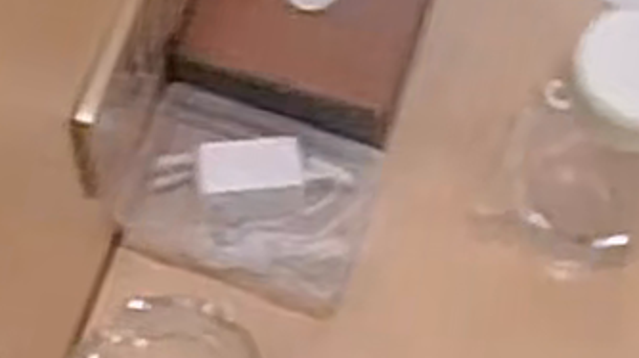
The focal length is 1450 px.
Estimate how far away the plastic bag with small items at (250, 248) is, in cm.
77.8
